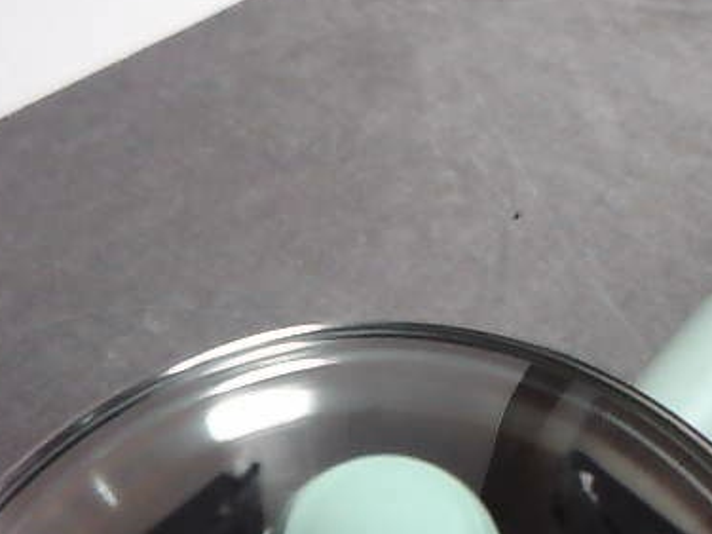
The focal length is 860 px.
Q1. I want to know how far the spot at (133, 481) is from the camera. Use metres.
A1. It's about 0.172 metres away.

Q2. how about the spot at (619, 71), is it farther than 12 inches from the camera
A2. yes

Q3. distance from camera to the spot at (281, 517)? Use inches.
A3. The depth is 4.5 inches.

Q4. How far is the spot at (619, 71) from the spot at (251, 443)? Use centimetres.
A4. I get 46.0 centimetres.

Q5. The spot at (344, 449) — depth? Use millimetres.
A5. Estimated at 180 millimetres.

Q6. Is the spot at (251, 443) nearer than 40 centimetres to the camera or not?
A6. yes

